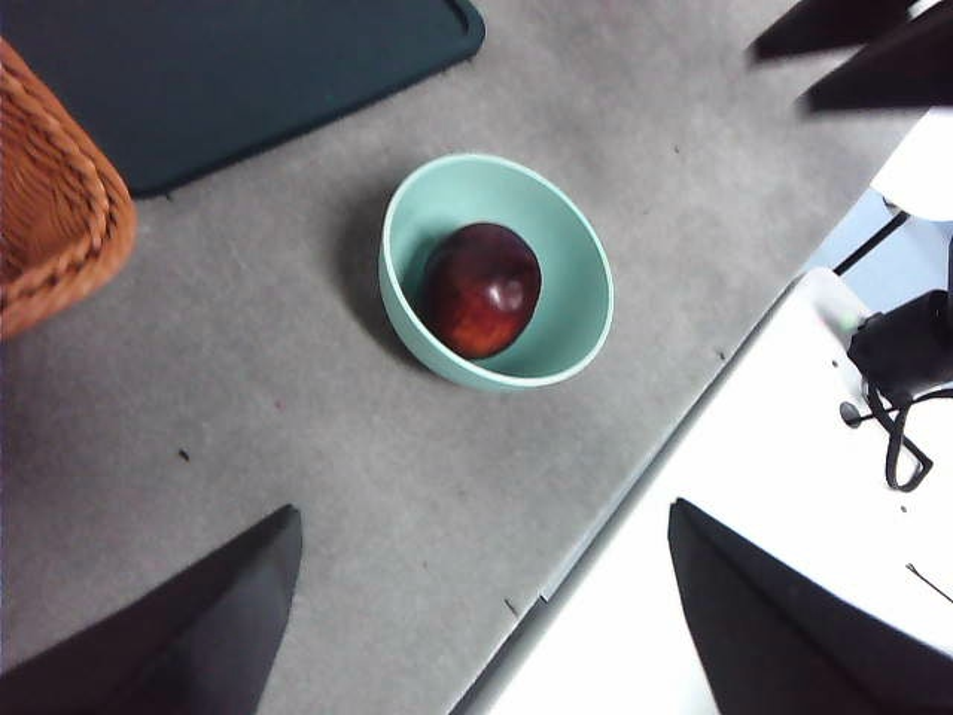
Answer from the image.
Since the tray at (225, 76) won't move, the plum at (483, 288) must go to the left in the image to meet it.
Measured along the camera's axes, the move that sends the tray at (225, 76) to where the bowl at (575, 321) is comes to 18.0 centimeters right, 12.6 centimeters down and 0.2 centimeters back.
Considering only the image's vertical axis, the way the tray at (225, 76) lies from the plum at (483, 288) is up.
